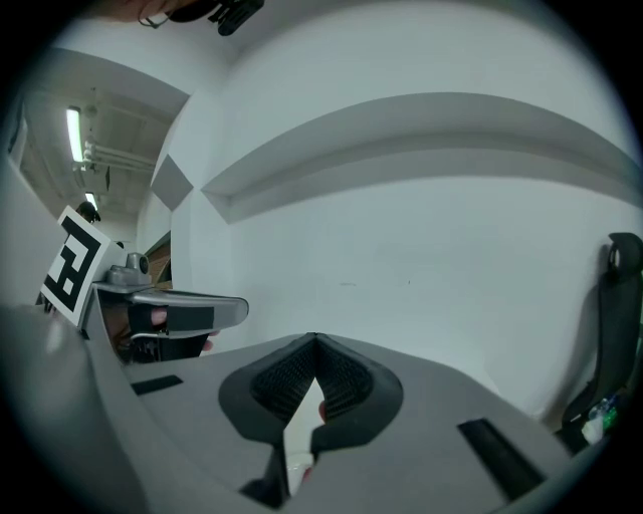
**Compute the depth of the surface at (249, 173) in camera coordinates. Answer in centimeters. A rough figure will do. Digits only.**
52

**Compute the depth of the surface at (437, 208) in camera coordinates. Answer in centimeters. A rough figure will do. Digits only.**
33

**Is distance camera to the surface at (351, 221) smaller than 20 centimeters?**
no

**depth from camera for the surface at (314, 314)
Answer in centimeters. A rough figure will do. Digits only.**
49

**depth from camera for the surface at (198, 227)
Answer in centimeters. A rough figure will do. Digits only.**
55

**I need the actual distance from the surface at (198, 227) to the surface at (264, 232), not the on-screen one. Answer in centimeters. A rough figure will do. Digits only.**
32

